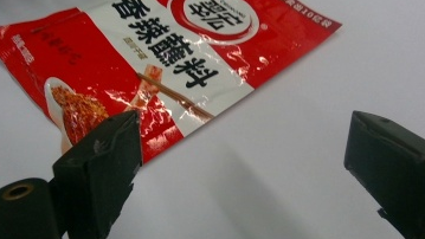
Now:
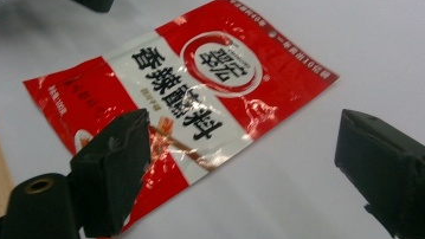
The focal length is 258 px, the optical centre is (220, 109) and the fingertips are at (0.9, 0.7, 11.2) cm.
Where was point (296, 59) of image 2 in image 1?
[294, 10]
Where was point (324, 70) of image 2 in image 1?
[325, 19]
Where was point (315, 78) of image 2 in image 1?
[316, 27]
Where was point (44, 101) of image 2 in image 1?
[6, 50]
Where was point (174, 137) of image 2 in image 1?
[164, 85]
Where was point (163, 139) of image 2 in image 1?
[152, 86]
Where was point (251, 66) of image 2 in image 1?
[246, 16]
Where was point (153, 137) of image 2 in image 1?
[139, 85]
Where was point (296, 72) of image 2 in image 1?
[295, 22]
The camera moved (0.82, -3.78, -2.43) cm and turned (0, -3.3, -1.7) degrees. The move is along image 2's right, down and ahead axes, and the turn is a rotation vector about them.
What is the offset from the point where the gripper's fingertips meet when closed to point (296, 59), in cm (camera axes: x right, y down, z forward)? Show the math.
Match in image 1: (294, 10)
Lens distortion: small
With the camera's turn undone = (294, 10) rotated by (0, 3.3, 1.7) degrees = (313, 11)
Disparity in y = 11 - 59 = -48 px
Pixels from centre = 11 - 109 = -98 px
Depth = (focal length · move down - pixels from centre · move ahead) / disparity = (258 · (-3.78) - (-98) · (-2.43)) / (-48) = (-975.24 - 238.14) / (-48) = -1213.38 / (-48) = 25.3 cm
Right of the camera = (x - centre x) · depth / focal length = (296 - 220) · 25.3 / 258 = 7.5 cm
Down from the camera = (y - centre y) · depth / focal length = (59 - 109) · 25.3 / 258 = -4.9 cm
From the fingertips = (right, down, depth) - fingertips = (7.5, -4.9, 25.3) - (0.9, 0.7, 11.2) = (6.6, -5.6, 14.1) cm
Would closing now pinch that exact spot? no
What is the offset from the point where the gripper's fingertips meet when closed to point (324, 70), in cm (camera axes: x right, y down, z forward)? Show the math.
Match in image 1: (325, 19)
Lens distortion: small
With the camera's turn undone = (325, 19) rotated by (0, 3.3, 1.7) degrees = (345, 20)
Disparity in y = 20 - 70 = -50 px
Pixels from centre = 20 - 109 = -89 px
Depth = (focal length · move down - pixels from centre · move ahead) / disparity = (258 · (-3.78) - (-89) · (-2.43)) / (-50) = (-975.24 - 216.27) / (-50) = -1191.51 / (-50) = 23.8 cm
Right of the camera = (x - centre x) · depth / focal length = (324 - 220) · 23.8 / 258 = 9.6 cm
Down from the camera = (y - centre y) · depth / focal length = (70 - 109) · 23.8 / 258 = -3.6 cm
From the fingertips = (right, down, depth) - fingertips = (9.6, -3.6, 23.8) - (0.9, 0.7, 11.2) = (8.7, -4.3, 12.6) cm
Would closing now pinch that exact spot? no
